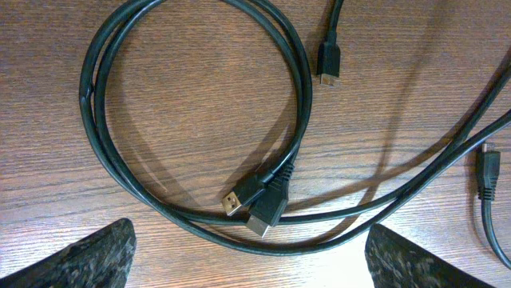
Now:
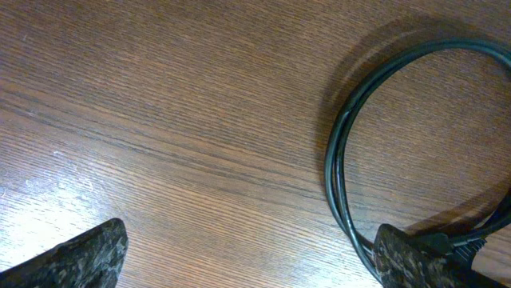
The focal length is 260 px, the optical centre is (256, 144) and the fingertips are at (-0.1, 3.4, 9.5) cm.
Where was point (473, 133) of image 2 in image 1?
[238, 70]
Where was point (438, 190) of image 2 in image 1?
[235, 135]
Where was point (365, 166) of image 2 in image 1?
[152, 140]
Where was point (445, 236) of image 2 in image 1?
[255, 176]
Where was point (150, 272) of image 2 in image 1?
out of view
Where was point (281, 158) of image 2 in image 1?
[65, 166]
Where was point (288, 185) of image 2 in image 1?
[88, 189]
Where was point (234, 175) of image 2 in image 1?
[27, 202]
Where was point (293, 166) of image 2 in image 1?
[82, 169]
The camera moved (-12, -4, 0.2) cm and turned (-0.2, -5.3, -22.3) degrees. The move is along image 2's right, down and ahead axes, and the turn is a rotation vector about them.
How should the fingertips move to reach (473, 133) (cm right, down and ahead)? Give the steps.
Match in image 1: (238, 70)
Lens distortion: small
Corrected for the turn = (238, 70) rotated by (0.2, 5.3, 22.3) degrees = (291, 72)
Shift in x = 291 - 473 = -182 px
Pixels from centre = 291 - 256 = 35 px
Depth = (focal length * move right - pixels from centre * move ahead) / shift = (260 * (-12) - 35 * 0.2) / (-182) = (-3120 - 7) / (-182) = -3127 / (-182) = 17.2 cm
Right of the camera ≈ 14.6 cm
Down from the camera ≈ -0.7 cm
Offset = (right, down, depth) - fingertips = (14.6, -0.7, 17.2) - (-0.1, 3.4, 9.5) = (14.7, -4.1, 7.7) cm
Would closing now pinch that exact spot? no
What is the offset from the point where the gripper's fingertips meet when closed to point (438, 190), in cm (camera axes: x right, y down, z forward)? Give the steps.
Match in image 1: (235, 135)
Lens distortion: small
Corrected for the turn = (235, 135) rotated by (0.2, 5.3, 22.3) degrees = (264, 131)
Shift in x = 264 - 438 = -174 px
Pixels from centre = 264 - 256 = 8 px
Depth = (focal length * move right - pixels from centre * move ahead) / shift = (260 * (-12) - 8 * 0.2) / (-174) = (-3120 - 1.6) / (-174) = -3121.6 / (-174) = 17.9 cm
Right of the camera ≈ 12.7 cm
Down from the camera ≈ 3.2 cm
Offset = (right, down, depth) - fingertips = (12.7, 3.2, 17.9) - (-0.1, 3.4, 9.5) = (12.8, -0.2, 8.4) cm
Would closing now pinch that exact spot? no
